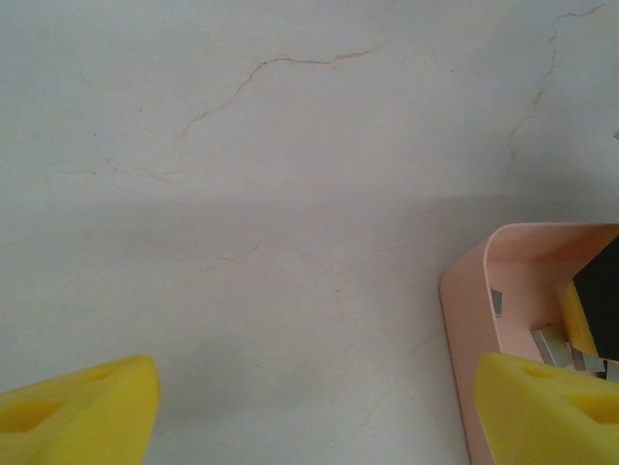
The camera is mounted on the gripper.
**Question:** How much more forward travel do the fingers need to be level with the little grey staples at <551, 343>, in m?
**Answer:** About 0.077m along the axis.

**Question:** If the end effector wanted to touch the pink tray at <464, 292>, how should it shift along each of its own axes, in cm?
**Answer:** The gripper should go 6.4cm right, 2.2cm down and 6.7cm forward.

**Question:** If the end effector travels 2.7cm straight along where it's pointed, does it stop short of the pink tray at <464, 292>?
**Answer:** yes

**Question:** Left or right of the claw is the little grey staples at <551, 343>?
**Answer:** right

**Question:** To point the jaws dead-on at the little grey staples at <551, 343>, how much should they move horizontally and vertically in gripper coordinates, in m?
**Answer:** Move the gripper 0.118m right and 0.059m down.

